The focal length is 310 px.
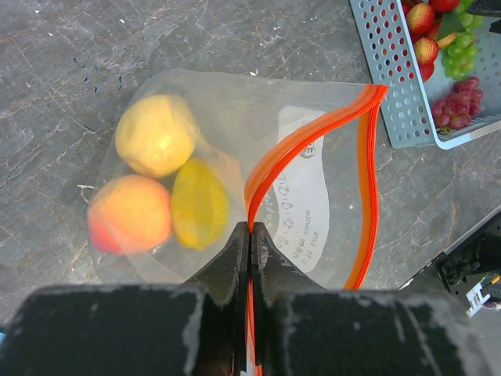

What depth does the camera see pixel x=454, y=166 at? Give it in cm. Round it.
51 centimeters

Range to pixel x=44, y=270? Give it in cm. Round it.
30 centimeters

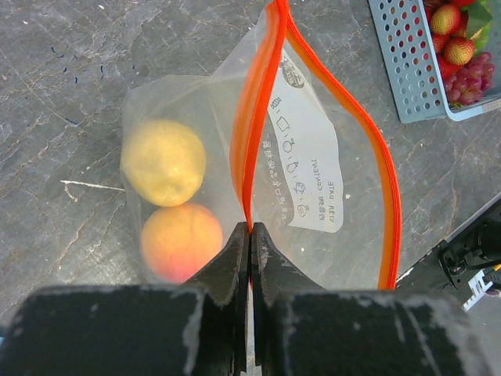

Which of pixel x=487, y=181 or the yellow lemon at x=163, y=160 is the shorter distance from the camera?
the yellow lemon at x=163, y=160

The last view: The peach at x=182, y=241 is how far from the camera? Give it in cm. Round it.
28 centimeters

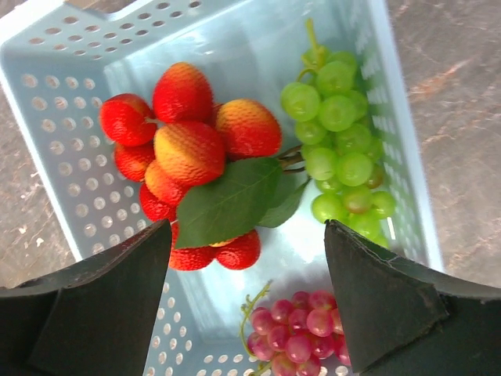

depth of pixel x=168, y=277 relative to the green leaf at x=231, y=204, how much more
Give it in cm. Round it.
10 centimeters

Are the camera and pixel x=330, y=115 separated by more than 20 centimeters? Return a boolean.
false

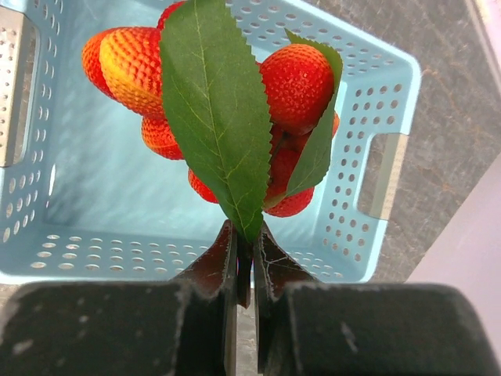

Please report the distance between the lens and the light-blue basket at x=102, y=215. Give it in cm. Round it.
26 centimeters

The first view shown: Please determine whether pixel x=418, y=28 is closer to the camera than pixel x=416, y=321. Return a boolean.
false

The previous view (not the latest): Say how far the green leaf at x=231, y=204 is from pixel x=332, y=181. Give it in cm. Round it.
6 centimeters

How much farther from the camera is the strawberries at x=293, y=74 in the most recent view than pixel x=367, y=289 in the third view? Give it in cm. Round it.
2 centimeters

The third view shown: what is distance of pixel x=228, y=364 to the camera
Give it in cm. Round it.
25 centimeters

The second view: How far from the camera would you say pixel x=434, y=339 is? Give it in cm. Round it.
3 centimeters

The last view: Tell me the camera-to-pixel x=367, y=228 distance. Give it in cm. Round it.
29 centimeters

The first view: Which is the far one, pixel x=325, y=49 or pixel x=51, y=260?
pixel x=325, y=49

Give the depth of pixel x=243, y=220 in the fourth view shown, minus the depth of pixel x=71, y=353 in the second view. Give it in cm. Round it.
8 centimeters

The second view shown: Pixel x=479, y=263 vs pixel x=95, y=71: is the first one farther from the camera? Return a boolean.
true

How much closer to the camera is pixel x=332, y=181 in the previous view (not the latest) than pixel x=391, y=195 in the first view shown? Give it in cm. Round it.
28 centimeters

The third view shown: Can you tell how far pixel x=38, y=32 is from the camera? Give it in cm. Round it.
17 centimeters

